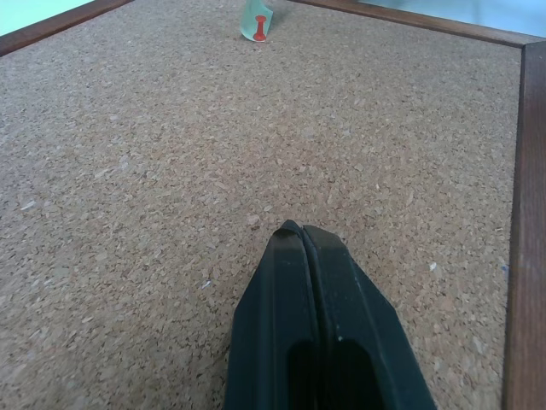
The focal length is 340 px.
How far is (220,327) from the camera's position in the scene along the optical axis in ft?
0.292

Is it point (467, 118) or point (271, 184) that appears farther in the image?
point (467, 118)

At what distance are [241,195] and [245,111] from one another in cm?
5.2

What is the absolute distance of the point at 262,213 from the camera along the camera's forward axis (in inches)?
4.53

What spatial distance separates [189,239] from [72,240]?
37mm

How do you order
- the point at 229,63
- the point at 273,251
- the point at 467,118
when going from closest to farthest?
the point at 273,251 → the point at 467,118 → the point at 229,63

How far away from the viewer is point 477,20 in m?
0.236

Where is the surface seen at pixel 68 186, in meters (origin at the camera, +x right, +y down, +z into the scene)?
(-0.074, -0.008, 0.121)

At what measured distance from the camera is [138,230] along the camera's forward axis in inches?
4.28

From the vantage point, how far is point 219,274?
99mm

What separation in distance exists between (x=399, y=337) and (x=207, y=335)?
0.049 metres

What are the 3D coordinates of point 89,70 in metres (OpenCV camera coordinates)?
(-0.097, -0.072, 0.175)

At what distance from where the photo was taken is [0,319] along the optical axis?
89 millimetres

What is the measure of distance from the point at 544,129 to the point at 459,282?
4.02 inches

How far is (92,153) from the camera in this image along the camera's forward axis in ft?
0.435

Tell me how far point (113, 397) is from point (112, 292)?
2.8 centimetres

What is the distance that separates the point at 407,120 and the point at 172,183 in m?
0.108

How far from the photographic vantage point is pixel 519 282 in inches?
3.92

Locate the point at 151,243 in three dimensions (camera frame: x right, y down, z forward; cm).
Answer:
(-3.8, 1.1, 10.5)

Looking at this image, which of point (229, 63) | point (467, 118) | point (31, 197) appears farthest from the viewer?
point (229, 63)

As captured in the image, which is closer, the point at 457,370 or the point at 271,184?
the point at 457,370

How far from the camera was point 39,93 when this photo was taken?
0.525 ft

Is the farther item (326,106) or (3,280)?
(326,106)
